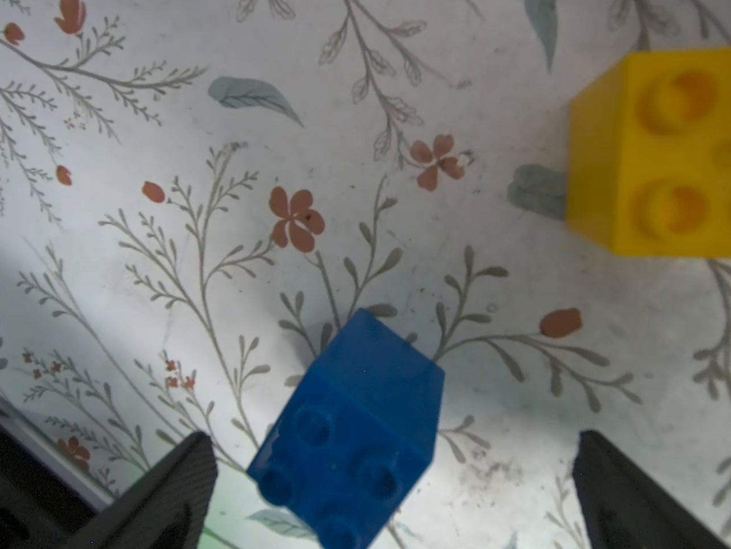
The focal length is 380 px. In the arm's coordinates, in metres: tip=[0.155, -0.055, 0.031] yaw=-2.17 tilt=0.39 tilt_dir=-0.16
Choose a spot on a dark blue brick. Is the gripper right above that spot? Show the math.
Dark blue brick: at (353, 425)
Spot straight below the gripper: (390, 450)
Error right in the picture ≈ -0.005 m
Error up in the picture ≈ 0.013 m
Picture right, in the arm's axes = (cos(yaw), sin(yaw)) = (cos(-2.17), sin(-2.17)) = (-0.564, -0.826)
Picture up, in the arm's axes = (-sin(yaw), cos(yaw)) = (0.826, -0.564)
Move = error right × picture right + error up × picture up = -0.005 × (-0.564, -0.826) + 0.013 × (0.826, -0.564) = (0.014, -0.003) m
Goal = tip + move = (0.155, -0.055) + (0.014, -0.003) = (0.169, -0.058) m
Distance to move = √(0.014² + (-0.003)²) = 0.014 m
Lined up (within 0.02 m)? 0.014 < 0.02, so yes
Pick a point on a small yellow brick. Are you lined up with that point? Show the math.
Small yellow brick: at (710, 151)
Spot straight below the gripper: (390, 450)
Error right in the picture ≈ 0.058 m
Error up in the picture ≈ 0.066 m
Picture right, in the arm's axes = (cos(yaw), sin(yaw)) = (cos(-2.17), sin(-2.17)) = (-0.564, -0.826)
Picture up, in the arm's axes = (-sin(yaw), cos(yaw)) = (0.826, -0.564)
Move = error right × picture right + error up × picture up = 0.058 × (-0.564, -0.826) + 0.066 × (0.826, -0.564) = (0.022, -0.085) m
Goal = tip + move = (0.155, -0.055) + (0.022, -0.085) = (0.177, -0.140) m
Distance to move = √(0.022² + (-0.085)²) = 0.088 m
Lined up (within 0.02 m)? 0.088 ≥ 0.02, so no
